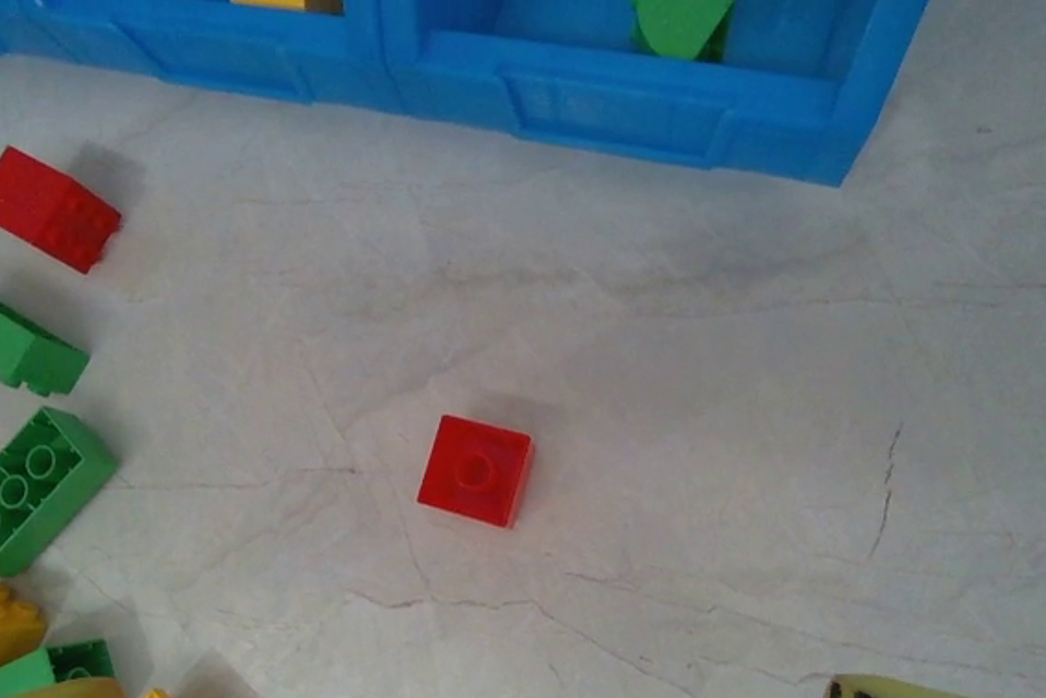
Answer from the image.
What distance separates the small red square brick from the camera?
=> 24.5 cm
width of the small red square brick?
=> 3.5 cm
